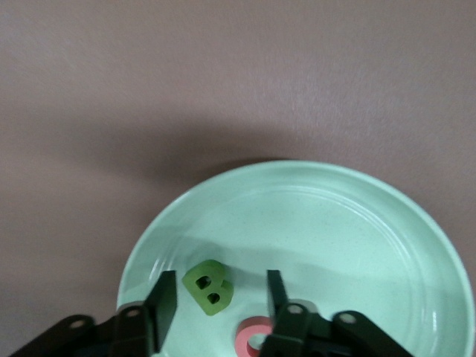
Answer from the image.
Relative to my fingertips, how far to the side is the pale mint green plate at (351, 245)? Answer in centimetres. 7.8cm to the right
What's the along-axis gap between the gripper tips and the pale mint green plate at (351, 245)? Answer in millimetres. 10mm
